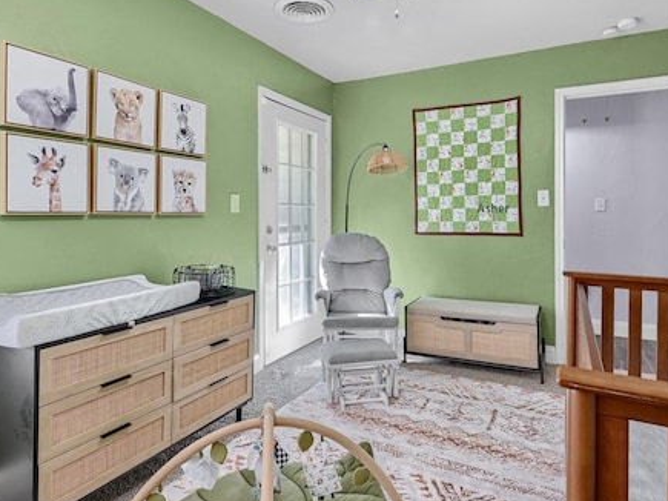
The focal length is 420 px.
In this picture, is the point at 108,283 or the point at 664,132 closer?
the point at 108,283

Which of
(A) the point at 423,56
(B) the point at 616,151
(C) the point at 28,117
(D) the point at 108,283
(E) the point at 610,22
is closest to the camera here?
(C) the point at 28,117

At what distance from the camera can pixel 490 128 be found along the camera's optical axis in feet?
11.1

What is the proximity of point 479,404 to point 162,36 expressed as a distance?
2870mm

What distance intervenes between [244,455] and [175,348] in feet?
2.11

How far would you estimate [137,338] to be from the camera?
72.1 inches

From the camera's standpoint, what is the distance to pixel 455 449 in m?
2.16

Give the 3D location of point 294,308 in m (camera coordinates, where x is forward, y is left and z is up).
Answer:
(3.70, 0.33, -0.48)

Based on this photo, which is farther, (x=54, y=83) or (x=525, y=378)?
(x=525, y=378)

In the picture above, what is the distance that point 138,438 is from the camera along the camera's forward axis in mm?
1863

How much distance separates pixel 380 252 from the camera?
3.23 metres

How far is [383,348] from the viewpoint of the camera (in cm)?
263

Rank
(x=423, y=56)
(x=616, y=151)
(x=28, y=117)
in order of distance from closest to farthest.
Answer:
(x=28, y=117) → (x=423, y=56) → (x=616, y=151)

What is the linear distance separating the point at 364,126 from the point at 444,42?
1.13 metres

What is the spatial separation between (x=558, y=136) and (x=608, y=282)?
1.67m

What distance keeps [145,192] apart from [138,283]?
481mm

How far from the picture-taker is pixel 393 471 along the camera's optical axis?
2001 millimetres

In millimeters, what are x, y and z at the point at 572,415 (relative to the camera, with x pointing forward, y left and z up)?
(774, -436, -298)

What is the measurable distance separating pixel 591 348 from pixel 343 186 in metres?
3.05

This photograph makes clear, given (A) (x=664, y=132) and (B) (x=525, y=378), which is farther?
(A) (x=664, y=132)

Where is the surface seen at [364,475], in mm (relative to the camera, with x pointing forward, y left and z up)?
(1198, -88, -605)

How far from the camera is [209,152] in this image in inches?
108

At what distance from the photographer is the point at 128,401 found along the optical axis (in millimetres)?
1808
